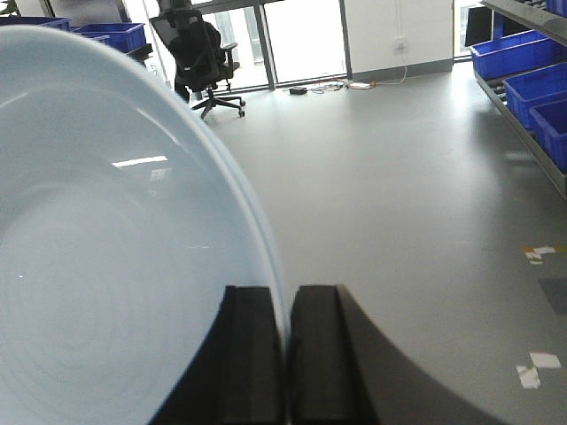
I'm checking: the spot at x=539, y=274 further than 0.8 metres from the camera? Return JSON. -> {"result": true}
Work out how much farther the spot at x=372, y=139 lies from the camera than the spot at x=141, y=291 does. Measure in meters. A rough figure will do. Return JSON. -> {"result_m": 2.8}
Guess how far the spot at x=518, y=50 is from the lens. Measure in meters. A rough figure will do. Return JSON. -> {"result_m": 2.8}
the spot at x=286, y=183 or the spot at x=383, y=204 nearer to camera
Return JSON. -> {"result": "spot at x=383, y=204"}
From the camera's point of view, is the spot at x=247, y=266 more than 0.28 metres away? Return JSON. -> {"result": false}
Based on this photo, what's the distance between the spot at x=539, y=274 and the spot at x=286, y=183? Measure in meters. A rough figure will do. Return JSON. -> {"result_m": 1.4}
